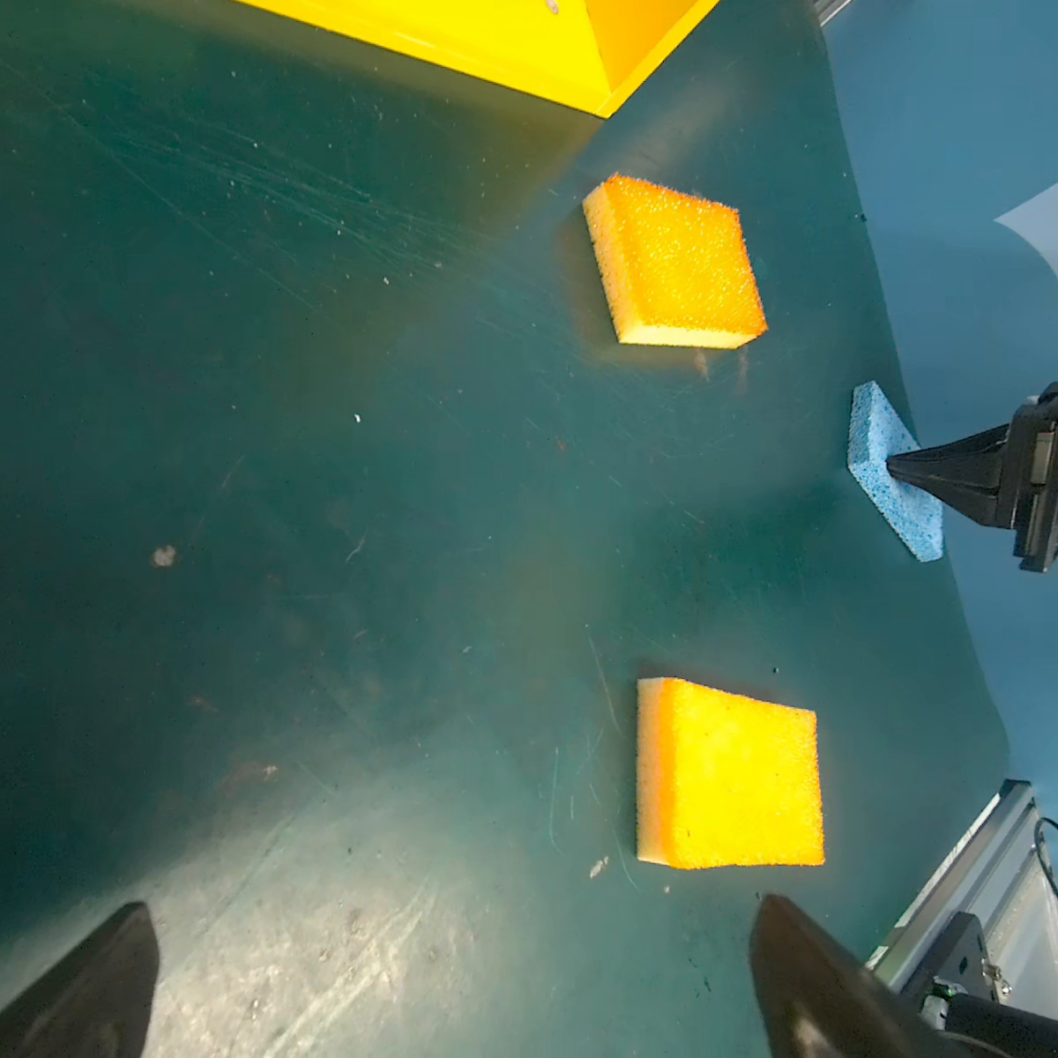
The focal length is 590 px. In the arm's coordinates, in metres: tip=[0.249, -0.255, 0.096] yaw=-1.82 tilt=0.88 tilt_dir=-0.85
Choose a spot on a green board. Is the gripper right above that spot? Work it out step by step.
Green board: pixel (80, 284)
Going straight down, the gripper lands at: (268, 843)
Offset right in the picture: about -0.060 m
Offset up in the picture: about 0.138 m
Picture right, in the arm's axes = (cos(yaw), sin(yaw)) = (cos(-1.82), sin(-1.82)) = (-0.247, -0.969)
Picture up, in the arm's axes = (-sin(yaw), cos(yaw)) = (0.969, -0.247)
Move = offset right * picture right + offset up * picture up = -0.060 * (-0.247, -0.969) + 0.138 * (0.969, -0.247) = (0.149, 0.024) m
New position = tip + move = (0.249, -0.255) + (0.149, 0.024) = (0.398, -0.231) m
Length of the move = sqrt(0.149^2 + 0.024^2) = 0.151 m
Lined up (within 0.02 m)? 0.151 >= 0.02, so no
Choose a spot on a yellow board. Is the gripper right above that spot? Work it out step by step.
Yellow board: pixel (574, 53)
Going straight down, the gripper lands at: (268, 843)
Offset right in the picture: about 0.122 m
Offset up in the picture: about 0.326 m
Picture right, in the arm's axes = (cos(yaw), sin(yaw)) = (cos(-1.82), sin(-1.82)) = (-0.247, -0.969)
Picture up, in the arm's axes = (-sin(yaw), cos(yaw)) = (0.969, -0.247)
Move = offset right * picture right + offset up * picture up = 0.122 * (-0.247, -0.969) + 0.326 * (0.969, -0.247) = (0.286, -0.199) m
New position = tip + move = (0.249, -0.255) + (0.286, -0.199) = (0.535, -0.454) m
Length of the move = sqrt(0.286^2 + (-0.199)^2) = 0.348 m
Lined up (within 0.02 m)? 0.348 >= 0.02, so no
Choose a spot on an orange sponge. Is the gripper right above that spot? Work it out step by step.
Orange sponge: pixel (726, 751)
Going straight down, the gripper lands at: (268, 843)
Offset right in the picture: about 0.193 m
Offset up in the picture: about 0.018 m
Picture right, in the arm's axes = (cos(yaw), sin(yaw)) = (cos(-1.82), sin(-1.82)) = (-0.247, -0.969)
Picture up, in the arm's axes = (-sin(yaw), cos(yaw)) = (0.969, -0.247)
Move = offset right * picture right + offset up * picture up = 0.193 * (-0.247, -0.969) + 0.018 * (0.969, -0.247) = (-0.030, -0.191) m
New position = tip + move = (0.249, -0.255) + (-0.030, -0.191) = (0.219, -0.446) m
Length of the move = sqrt((-0.030)^2 + (-0.191)^2) = 0.193 m
Lined up (within 0.02 m)? 0.193 >= 0.02, so no
